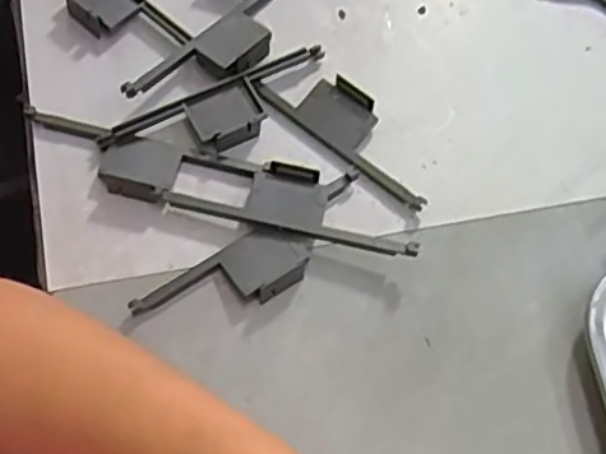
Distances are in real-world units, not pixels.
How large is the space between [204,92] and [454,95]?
148mm

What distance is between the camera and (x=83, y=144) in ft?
1.370

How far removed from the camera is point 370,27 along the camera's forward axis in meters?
0.480

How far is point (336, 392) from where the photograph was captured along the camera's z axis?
37.9 cm

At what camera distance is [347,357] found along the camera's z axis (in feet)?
1.266

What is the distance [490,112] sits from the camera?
0.456 meters

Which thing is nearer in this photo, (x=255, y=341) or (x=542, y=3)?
(x=255, y=341)

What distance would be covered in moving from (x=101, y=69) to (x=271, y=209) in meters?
0.141

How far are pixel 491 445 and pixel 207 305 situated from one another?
15.5cm

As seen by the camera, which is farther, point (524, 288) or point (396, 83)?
point (396, 83)

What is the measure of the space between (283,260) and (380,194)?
0.068 m

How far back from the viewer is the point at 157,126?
1.392 feet

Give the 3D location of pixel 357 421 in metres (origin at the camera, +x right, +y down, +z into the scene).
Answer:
(0.026, 0.094, 0.375)

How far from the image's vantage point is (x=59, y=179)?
41.4 centimetres

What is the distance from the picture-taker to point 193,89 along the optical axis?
43.4 centimetres

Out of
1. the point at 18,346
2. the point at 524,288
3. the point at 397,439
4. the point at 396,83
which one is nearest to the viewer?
the point at 18,346

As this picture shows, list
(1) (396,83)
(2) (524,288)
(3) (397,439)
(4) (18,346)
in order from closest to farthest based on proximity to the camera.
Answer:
(4) (18,346) → (3) (397,439) → (2) (524,288) → (1) (396,83)

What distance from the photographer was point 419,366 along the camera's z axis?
0.388 meters

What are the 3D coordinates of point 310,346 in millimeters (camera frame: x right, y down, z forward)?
(4, 60, 388)

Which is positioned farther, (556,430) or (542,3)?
(542,3)

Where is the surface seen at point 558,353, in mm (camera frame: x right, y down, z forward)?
(130, 65, 399)

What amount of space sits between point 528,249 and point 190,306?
0.603 feet

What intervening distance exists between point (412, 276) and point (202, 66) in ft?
0.553
